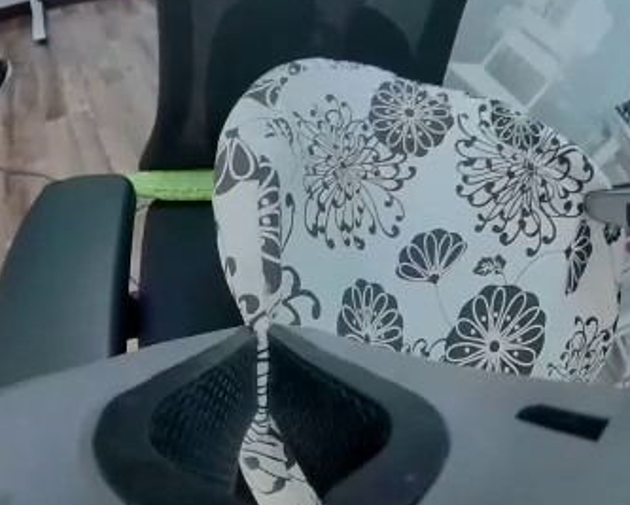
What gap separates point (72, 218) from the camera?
0.149m

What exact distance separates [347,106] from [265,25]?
17.7cm

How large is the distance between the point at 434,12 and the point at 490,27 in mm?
1599

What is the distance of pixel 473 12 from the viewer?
4.248 ft

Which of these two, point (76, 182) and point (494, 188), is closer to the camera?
point (76, 182)

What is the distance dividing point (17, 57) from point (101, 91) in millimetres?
664

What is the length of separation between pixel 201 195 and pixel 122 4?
1982 millimetres

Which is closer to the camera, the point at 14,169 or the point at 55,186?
the point at 55,186

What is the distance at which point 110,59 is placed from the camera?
0.941 meters

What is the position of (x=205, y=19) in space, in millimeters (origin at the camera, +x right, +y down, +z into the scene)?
(-112, -253, 231)

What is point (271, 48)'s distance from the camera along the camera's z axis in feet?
0.944

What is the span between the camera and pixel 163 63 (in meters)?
0.242

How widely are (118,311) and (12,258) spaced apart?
8.1 centimetres

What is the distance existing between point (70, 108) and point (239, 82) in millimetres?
1057

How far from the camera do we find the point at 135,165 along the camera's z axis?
817mm

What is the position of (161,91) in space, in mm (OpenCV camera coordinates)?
(-174, -183, 263)

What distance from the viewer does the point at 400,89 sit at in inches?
9.10

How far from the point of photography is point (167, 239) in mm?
350

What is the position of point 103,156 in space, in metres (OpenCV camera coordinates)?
(-0.731, -0.312, 0.779)

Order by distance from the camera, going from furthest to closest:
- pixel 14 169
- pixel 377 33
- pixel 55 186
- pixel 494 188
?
pixel 14 169 > pixel 377 33 > pixel 494 188 > pixel 55 186

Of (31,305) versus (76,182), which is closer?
(31,305)

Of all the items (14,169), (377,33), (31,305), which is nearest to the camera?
(31,305)

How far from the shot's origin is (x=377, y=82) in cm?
22.7
